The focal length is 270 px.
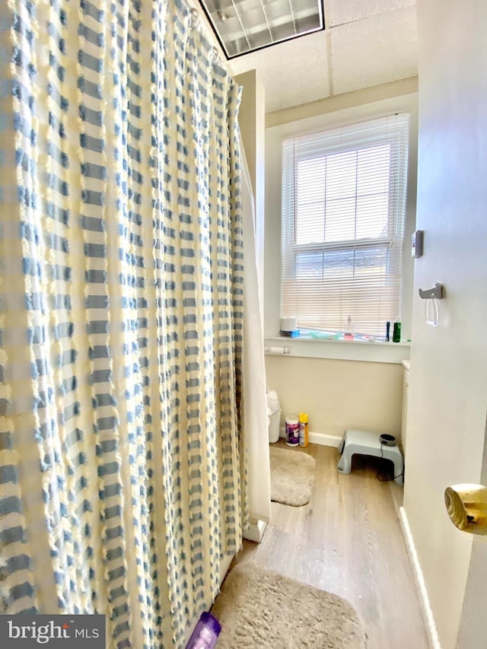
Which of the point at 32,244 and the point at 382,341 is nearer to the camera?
the point at 32,244

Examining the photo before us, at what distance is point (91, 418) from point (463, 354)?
912 mm

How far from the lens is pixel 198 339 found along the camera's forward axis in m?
0.84

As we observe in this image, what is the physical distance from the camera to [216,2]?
4.10 ft

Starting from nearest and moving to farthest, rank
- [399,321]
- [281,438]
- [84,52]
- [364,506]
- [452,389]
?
[84,52]
[452,389]
[364,506]
[399,321]
[281,438]

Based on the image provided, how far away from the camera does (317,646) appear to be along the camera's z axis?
88cm

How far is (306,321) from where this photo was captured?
2143 millimetres

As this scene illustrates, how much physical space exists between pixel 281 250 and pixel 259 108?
3.39 ft

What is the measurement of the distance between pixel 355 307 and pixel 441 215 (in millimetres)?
1161

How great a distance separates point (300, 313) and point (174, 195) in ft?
5.13

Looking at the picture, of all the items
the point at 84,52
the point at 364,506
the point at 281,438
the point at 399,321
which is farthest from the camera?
the point at 281,438

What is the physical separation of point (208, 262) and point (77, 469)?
0.65 m

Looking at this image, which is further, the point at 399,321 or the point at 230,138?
the point at 399,321

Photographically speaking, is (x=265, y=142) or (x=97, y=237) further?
(x=265, y=142)

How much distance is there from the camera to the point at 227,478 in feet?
3.39

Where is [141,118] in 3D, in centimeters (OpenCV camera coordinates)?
(-25, -50, 64)

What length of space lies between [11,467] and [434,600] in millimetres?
1281

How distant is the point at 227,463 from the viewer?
1.03 meters

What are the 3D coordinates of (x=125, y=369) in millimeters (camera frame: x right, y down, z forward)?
(-242, 92, 542)

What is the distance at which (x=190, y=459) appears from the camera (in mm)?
840

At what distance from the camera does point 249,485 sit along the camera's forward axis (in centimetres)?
119

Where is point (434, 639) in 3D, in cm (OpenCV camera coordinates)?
(60, 100, 84)

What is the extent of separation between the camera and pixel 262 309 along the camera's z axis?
1.27 meters
